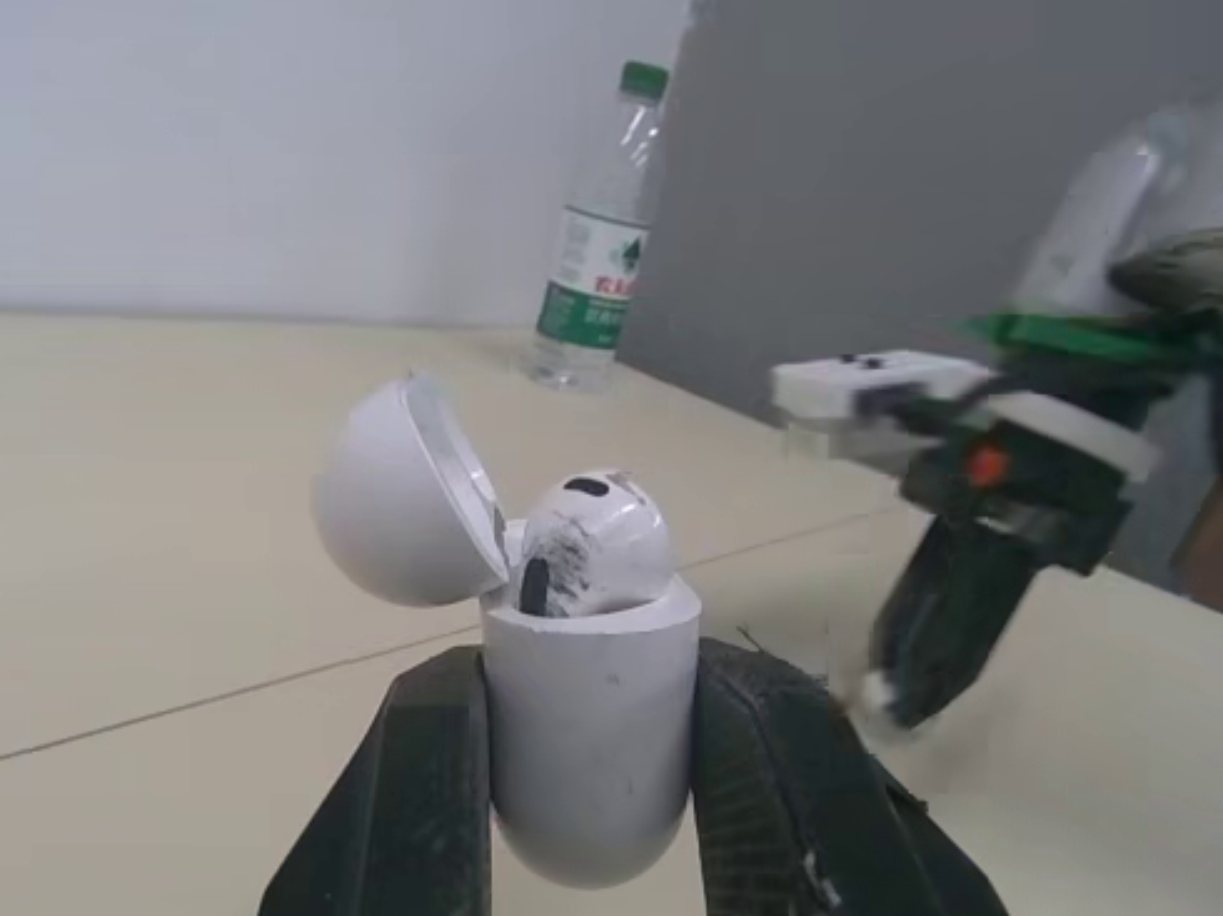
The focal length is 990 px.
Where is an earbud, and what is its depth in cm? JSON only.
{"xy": [595, 555], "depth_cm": 8.5}
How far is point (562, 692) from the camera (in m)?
0.083
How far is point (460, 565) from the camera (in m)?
0.086
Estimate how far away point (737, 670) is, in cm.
8.5
